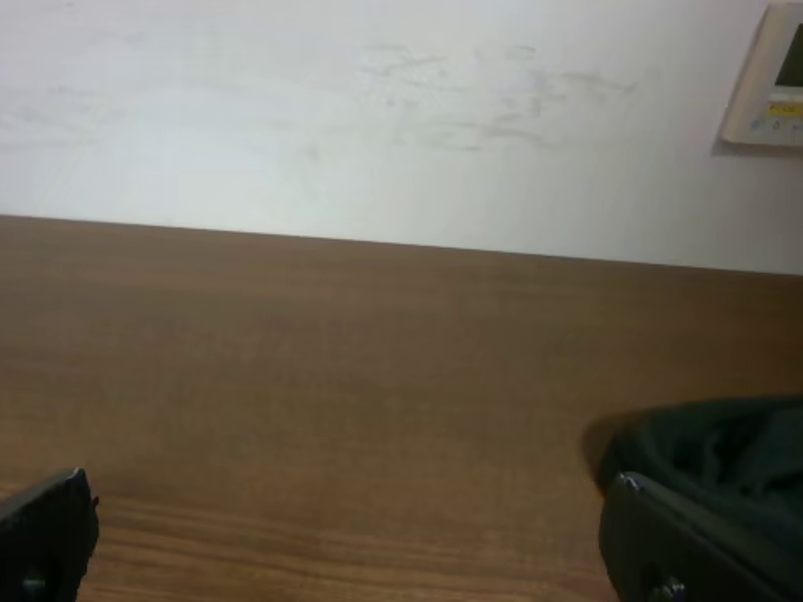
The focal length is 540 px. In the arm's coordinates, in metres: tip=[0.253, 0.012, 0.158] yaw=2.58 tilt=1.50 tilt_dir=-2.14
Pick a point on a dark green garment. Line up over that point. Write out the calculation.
Dark green garment: at (772, 459)
Going straight down, the gripper lands: below the image
Offset right in the image ~ 0.236 m
Offset up in the image ~ 0.150 m
Image right, in the arm's axes = (cos(yaw), sin(yaw)) = (cos(2.58), sin(2.58)) = (-0.846, 0.533)
Image up, in the arm's axes = (-sin(yaw), cos(yaw)) = (-0.533, -0.846)
Move = offset right * image right + offset up * image up = 0.236 * (-0.846, 0.533) + 0.150 * (-0.533, -0.846) = (-0.280, -0.001) m
Goal = tip + move = (0.253, 0.012) + (-0.280, -0.001) = (-0.027, 0.011) m
Distance to move = sqrt((-0.280)**2 + (-0.001)**2) = 0.280 m
Lined up already (within 0.02 m)? 0.280 >= 0.02, so no
